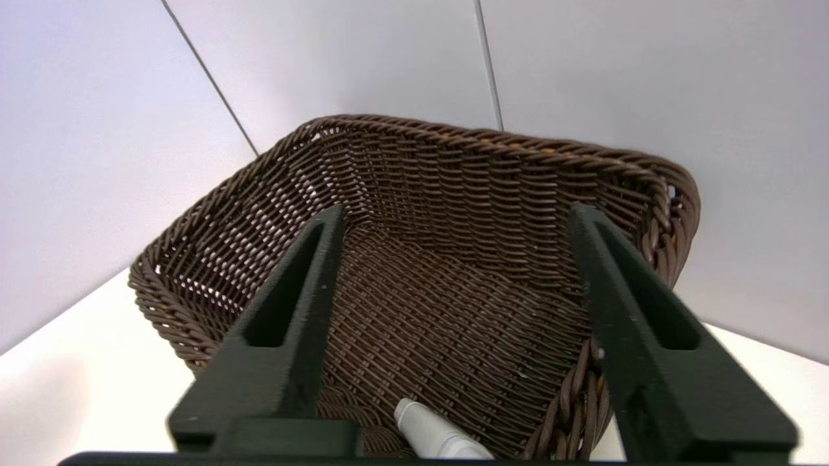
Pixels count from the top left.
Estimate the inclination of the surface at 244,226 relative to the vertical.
10 deg
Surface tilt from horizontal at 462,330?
1 deg
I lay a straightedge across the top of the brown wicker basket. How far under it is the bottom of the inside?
9.8 centimetres
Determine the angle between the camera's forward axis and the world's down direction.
52 deg
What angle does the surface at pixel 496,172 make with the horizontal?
87 deg
